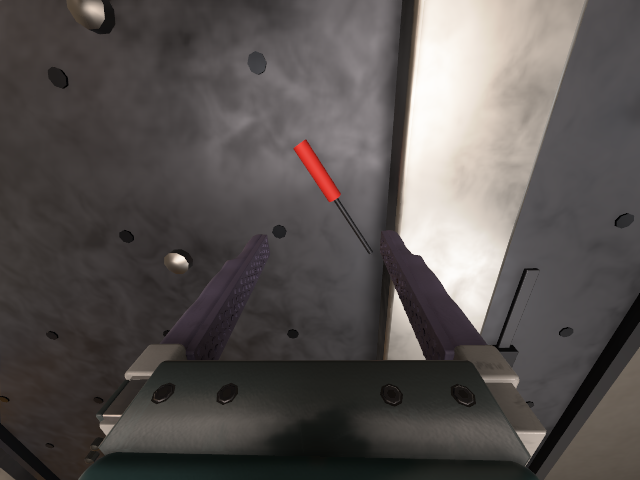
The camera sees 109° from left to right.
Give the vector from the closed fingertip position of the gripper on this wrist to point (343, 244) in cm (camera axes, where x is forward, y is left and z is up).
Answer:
(22.1, -3.7, -0.5)

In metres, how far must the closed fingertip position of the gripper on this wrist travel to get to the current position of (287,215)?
0.215

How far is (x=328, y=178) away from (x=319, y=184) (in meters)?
0.015

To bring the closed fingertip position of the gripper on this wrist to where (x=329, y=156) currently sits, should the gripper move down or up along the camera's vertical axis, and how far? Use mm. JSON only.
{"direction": "up", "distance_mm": 122}

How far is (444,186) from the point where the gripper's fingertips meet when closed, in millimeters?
202

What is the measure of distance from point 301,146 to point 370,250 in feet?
0.624

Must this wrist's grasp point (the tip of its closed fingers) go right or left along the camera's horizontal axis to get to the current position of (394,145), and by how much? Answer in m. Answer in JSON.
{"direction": "right", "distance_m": 0.095}

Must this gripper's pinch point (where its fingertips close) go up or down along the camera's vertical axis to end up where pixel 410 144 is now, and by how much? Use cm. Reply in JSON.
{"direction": "up", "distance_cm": 11.2}

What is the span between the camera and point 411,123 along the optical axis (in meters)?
0.258

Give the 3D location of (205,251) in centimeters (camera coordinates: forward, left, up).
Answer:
(40.5, 20.1, -2.0)

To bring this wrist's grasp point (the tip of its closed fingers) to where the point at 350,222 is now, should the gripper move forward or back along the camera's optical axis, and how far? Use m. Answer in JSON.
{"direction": "forward", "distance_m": 0.189}

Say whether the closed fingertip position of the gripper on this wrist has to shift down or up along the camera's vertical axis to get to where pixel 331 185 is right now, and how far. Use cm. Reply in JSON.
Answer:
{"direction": "up", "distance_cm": 8.0}

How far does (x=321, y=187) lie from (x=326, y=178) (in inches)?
0.58

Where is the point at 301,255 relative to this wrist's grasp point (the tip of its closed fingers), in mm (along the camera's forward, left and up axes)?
(233, 35, -25)

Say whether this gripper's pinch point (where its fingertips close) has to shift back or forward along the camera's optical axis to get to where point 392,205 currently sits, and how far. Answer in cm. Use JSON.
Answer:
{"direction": "forward", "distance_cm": 15.2}

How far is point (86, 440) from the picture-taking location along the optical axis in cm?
69.0

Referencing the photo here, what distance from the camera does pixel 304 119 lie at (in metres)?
0.314

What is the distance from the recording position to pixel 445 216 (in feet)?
0.985

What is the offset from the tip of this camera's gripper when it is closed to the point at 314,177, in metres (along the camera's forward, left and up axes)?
(0.159, 0.011, 0.091)

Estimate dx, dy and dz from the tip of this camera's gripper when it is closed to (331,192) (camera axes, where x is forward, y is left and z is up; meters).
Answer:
(0.164, -0.014, 0.070)
